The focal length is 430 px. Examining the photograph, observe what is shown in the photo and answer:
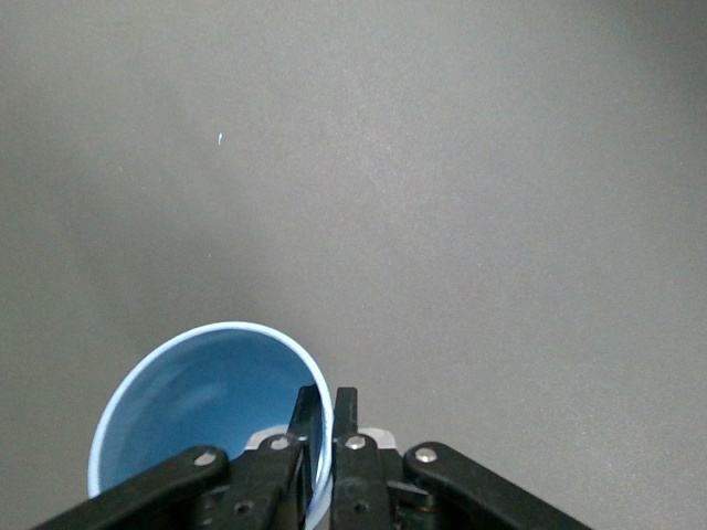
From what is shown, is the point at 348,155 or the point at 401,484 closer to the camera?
the point at 401,484

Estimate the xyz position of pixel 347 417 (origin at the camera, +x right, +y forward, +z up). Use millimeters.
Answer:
(-3, 137, -47)

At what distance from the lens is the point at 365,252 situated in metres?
0.278

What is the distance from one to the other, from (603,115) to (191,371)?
0.952 feet

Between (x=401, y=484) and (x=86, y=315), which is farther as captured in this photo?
(x=86, y=315)

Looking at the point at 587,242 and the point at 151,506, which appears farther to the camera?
the point at 587,242

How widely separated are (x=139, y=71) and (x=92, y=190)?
9.9 centimetres

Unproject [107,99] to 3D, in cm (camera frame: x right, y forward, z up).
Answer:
(-18.8, 32.1, 12.8)

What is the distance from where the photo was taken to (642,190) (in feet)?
0.877

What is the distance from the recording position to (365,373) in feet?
0.866

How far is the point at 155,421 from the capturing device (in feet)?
0.528

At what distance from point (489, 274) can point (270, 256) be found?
142 mm

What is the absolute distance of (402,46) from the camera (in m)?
0.304

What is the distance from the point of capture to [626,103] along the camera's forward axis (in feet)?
0.916

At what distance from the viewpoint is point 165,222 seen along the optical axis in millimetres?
296

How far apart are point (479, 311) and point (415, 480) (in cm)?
17.1

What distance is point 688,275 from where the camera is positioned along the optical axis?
0.836 ft

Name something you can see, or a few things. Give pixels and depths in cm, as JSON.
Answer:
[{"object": "cup", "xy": [193, 410], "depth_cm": 17.7}]
